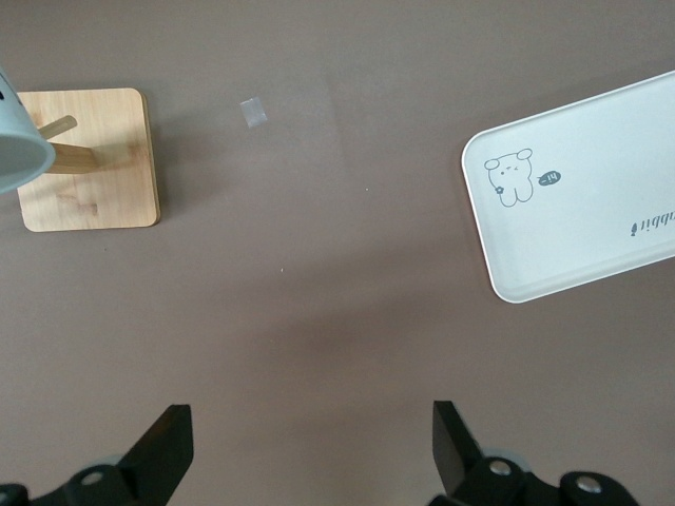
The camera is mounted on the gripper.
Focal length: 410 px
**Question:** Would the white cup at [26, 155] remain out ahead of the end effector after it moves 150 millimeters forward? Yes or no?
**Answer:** No

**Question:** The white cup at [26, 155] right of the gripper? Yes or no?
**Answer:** No

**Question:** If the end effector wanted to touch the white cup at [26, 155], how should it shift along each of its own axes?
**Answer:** Left by 197 millimeters, then up by 120 millimeters, then forward by 114 millimeters

